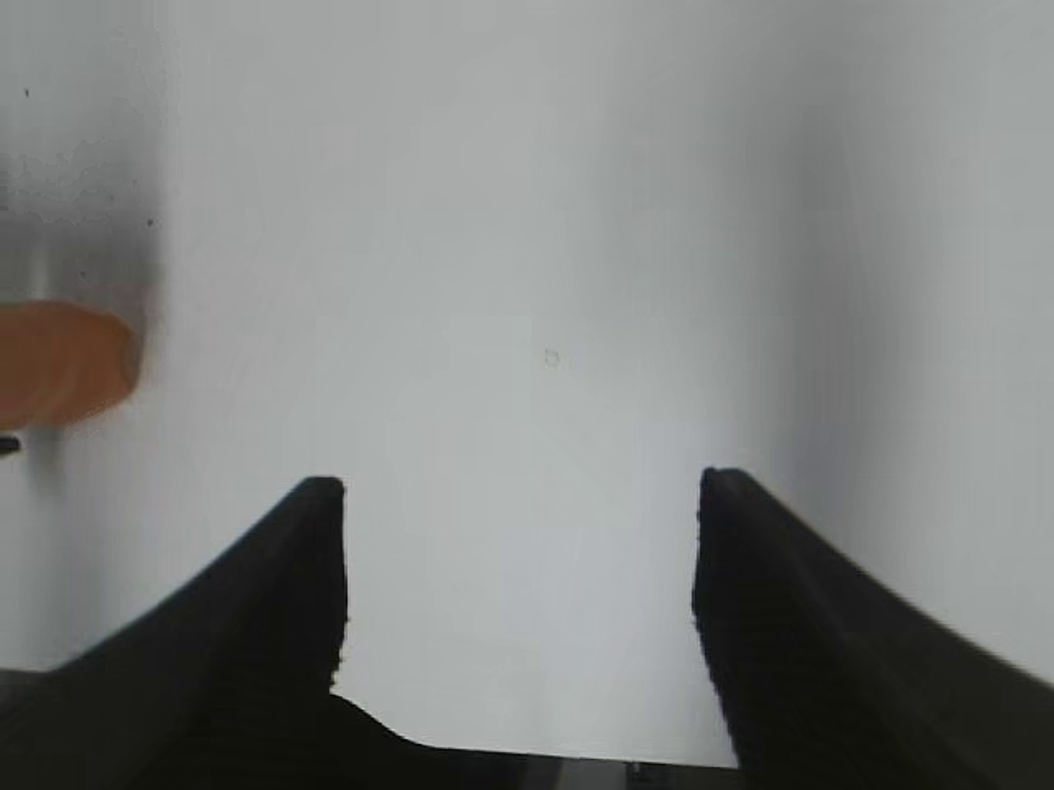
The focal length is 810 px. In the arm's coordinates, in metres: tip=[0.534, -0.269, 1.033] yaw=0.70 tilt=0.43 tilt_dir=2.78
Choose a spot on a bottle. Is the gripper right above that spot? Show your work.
Bottle: pixel (63, 359)
Spot straight below the gripper: (631, 390)
Offset right in the picture ≈ -0.247 m
Offset up in the picture ≈ 0.014 m
Picture right, in the arm's axes = (cos(yaw), sin(yaw)) = (cos(0.70), sin(0.70)) = (0.765, 0.644)
Picture up, in the arm's axes = (-sin(yaw), cos(yaw)) = (-0.644, 0.765)
Move = offset right * picture right + offset up * picture up = -0.247 * (0.765, 0.644) + 0.014 * (-0.644, 0.765) = (-0.198, -0.148) m
Target = tip + move = (0.534, -0.269) + (-0.198, -0.148) = (0.336, -0.417) m
Length of the move = sqrt((-0.198)^2 + (-0.148)^2) = 0.247 m
Lined up (within 0.02 m)? 0.247 >= 0.02, so no
